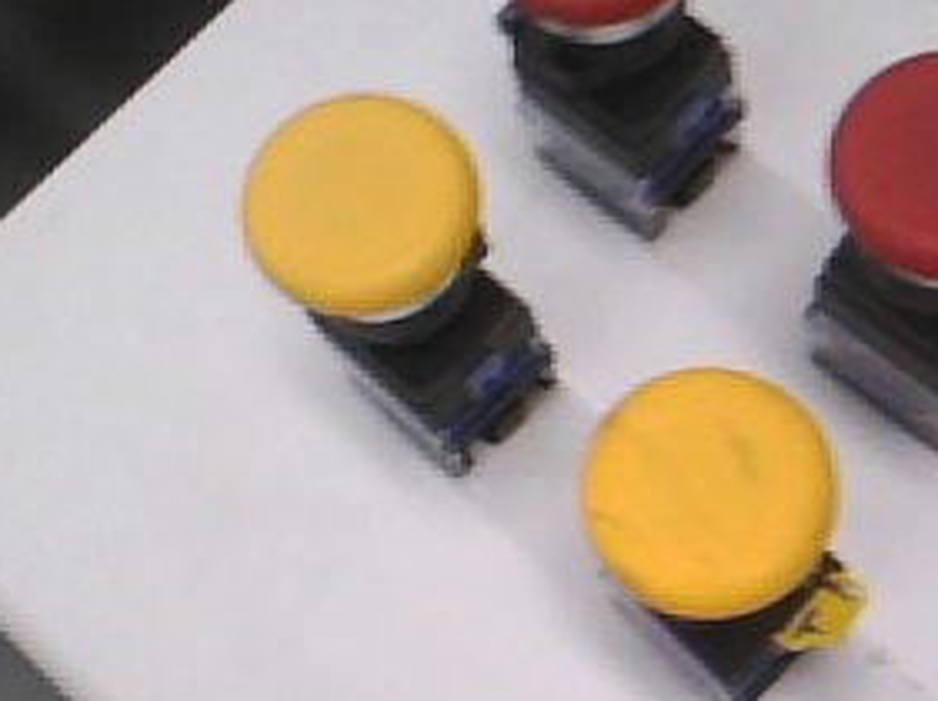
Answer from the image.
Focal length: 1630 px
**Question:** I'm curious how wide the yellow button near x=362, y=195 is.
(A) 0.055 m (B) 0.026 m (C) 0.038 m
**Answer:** C

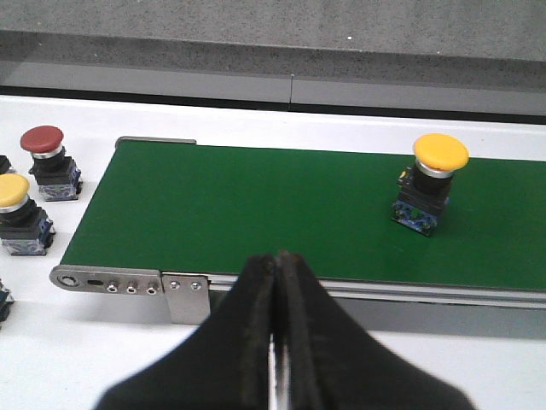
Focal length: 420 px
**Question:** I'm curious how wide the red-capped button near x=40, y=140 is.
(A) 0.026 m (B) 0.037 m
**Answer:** B

